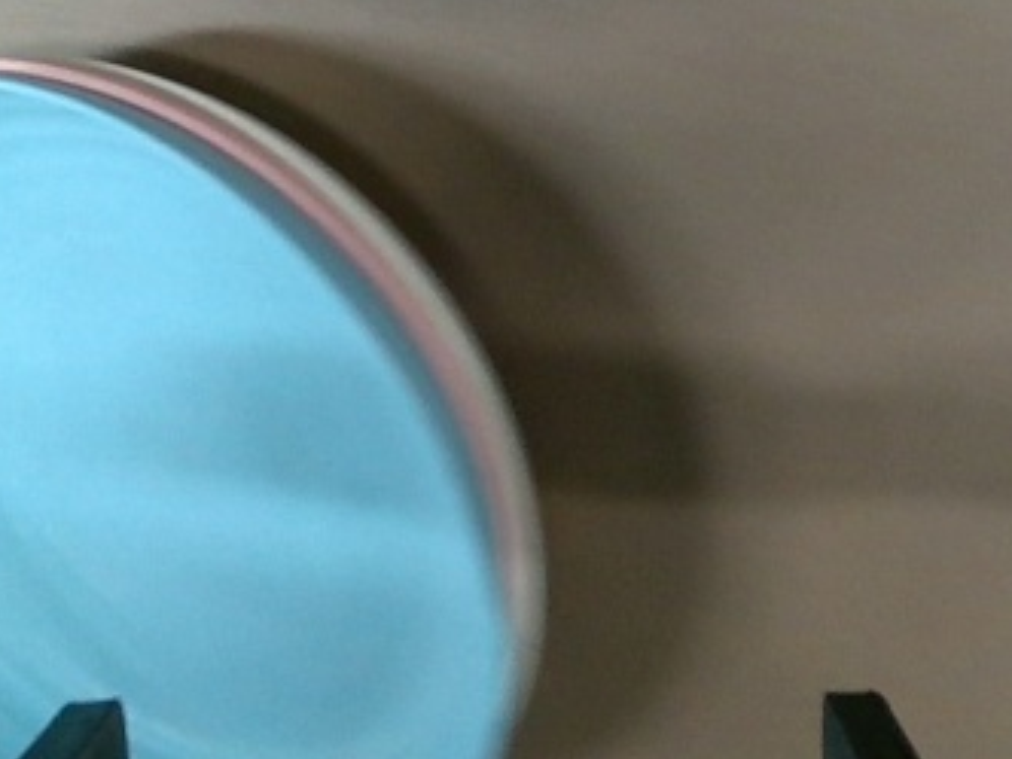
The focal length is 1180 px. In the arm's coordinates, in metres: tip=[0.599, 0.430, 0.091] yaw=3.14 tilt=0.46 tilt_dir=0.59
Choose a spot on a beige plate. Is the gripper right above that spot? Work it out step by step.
Beige plate: pixel (528, 586)
Spot straight below the gripper: (676, 417)
Gap right in the picture ≈ -0.019 m
Gap up in the picture ≈ -0.024 m
Picture right, in the arm's axes = (cos(yaw), sin(yaw)) = (cos(3.14), sin(3.14)) = (-1.000, 0.002)
Picture up, in the arm's axes = (-sin(yaw), cos(yaw)) = (-0.002, -1.000)
Move = gap right × picture right + gap up × picture up = -0.019 × (-1.000, 0.002) + (-0.024) × (-0.002, -1.000) = (0.019, 0.024) m
New position = tip + move = (0.599, 0.430) + (0.019, 0.024) = (0.618, 0.454) m
Length of the move = √(0.019² + 0.024²) = 0.031 m
Lined up (within 0.02 m)? 0.031 ≥ 0.02, so no
